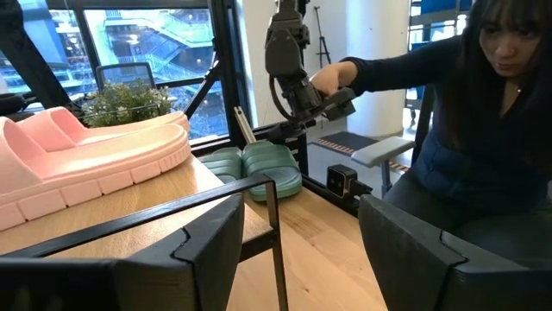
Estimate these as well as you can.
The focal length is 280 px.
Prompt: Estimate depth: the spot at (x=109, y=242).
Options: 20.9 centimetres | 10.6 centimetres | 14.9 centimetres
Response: 14.9 centimetres

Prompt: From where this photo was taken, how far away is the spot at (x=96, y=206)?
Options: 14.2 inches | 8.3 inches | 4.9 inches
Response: 8.3 inches

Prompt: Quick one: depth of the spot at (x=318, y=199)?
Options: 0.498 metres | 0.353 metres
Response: 0.498 metres

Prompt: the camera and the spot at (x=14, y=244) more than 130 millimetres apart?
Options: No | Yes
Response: Yes

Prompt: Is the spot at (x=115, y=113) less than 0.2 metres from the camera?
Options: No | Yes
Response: No

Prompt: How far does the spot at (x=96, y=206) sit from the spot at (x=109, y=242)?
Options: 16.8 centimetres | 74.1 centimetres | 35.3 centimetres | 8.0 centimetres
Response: 8.0 centimetres

